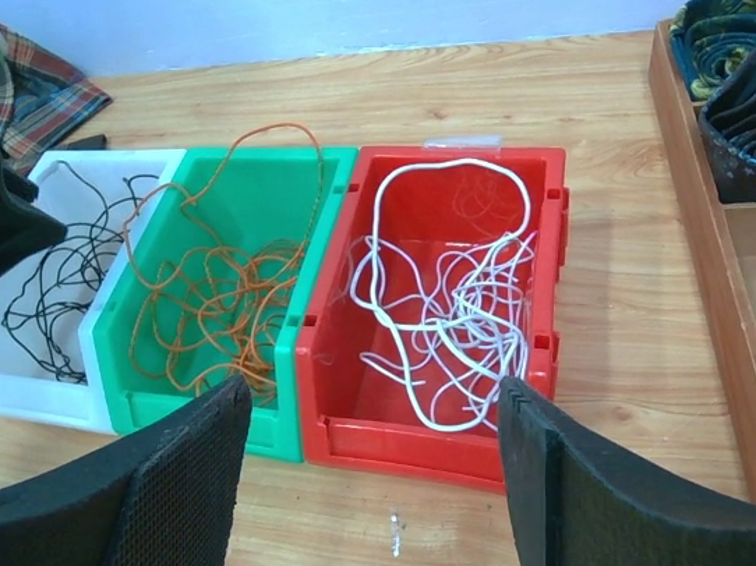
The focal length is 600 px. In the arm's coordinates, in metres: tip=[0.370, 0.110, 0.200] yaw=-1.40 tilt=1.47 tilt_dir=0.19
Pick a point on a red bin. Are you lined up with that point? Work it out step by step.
Red bin: at (427, 450)
Going straight down, the gripper lands at: (462, 561)
Gap right in the image ≈ -0.010 m
Gap up in the image ≈ 0.042 m
Image right, in the arm's axes = (cos(yaw), sin(yaw)) = (cos(-1.40), sin(-1.40)) = (0.170, -0.985)
Image up, in the arm's axes = (-sin(yaw), cos(yaw)) = (0.985, 0.170)
Move = gap right × image right + gap up × image up = -0.010 × (0.170, -0.985) + 0.042 × (0.985, 0.170) = (0.040, 0.017) m
New position = tip + move = (0.370, 0.110) + (0.040, 0.017) = (0.410, 0.127) m
Length of the move = √(0.040² + 0.017²) = 0.043 m
Lined up (within 0.02 m)? 0.043 ≥ 0.02, so no
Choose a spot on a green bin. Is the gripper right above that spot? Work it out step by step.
Green bin: at (274, 423)
Going straight down, the gripper lands at: (462, 561)
Gap right in the image ≈ -0.090 m
Gap up in the image ≈ 0.061 m
Image right, in the arm's axes = (cos(yaw), sin(yaw)) = (cos(-1.40), sin(-1.40)) = (0.170, -0.985)
Image up, in the arm's axes = (-sin(yaw), cos(yaw)) = (0.985, 0.170)
Move = gap right × image right + gap up × image up = -0.090 × (0.170, -0.985) + 0.061 × (0.985, 0.170) = (0.045, 0.099) m
New position = tip + move = (0.370, 0.110) + (0.045, 0.099) = (0.415, 0.209) m
Length of the move = √(0.045² + 0.099²) = 0.109 m
Lined up (within 0.02 m)? 0.109 ≥ 0.02, so no
